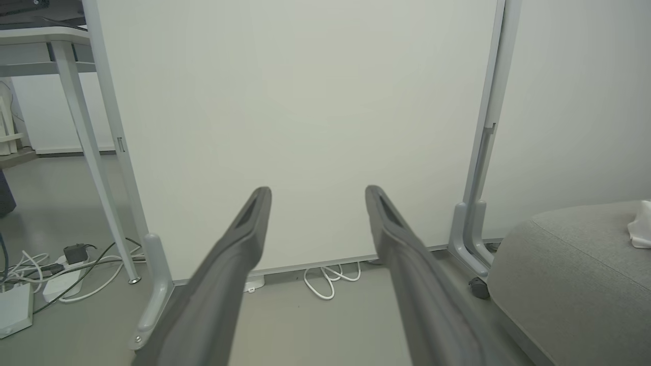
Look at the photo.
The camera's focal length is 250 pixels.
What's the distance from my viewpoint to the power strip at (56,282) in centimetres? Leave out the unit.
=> 79.4
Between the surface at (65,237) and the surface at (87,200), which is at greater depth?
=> surface at (87,200)
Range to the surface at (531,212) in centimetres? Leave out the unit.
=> 90.8
